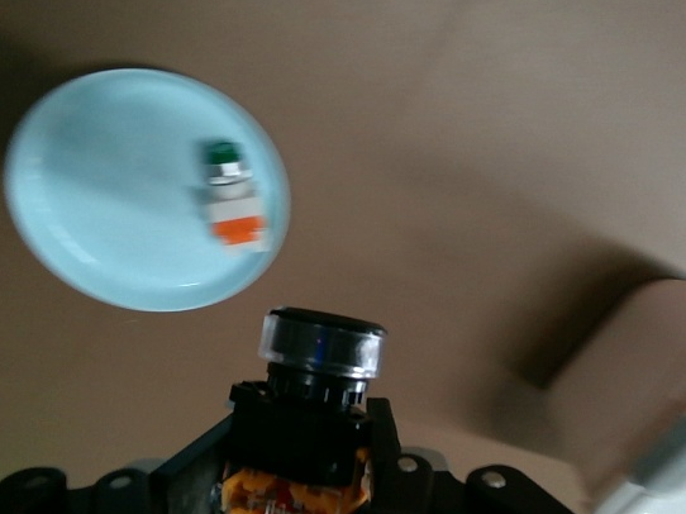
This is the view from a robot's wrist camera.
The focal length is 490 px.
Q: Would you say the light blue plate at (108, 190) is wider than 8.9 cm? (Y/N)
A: Y.
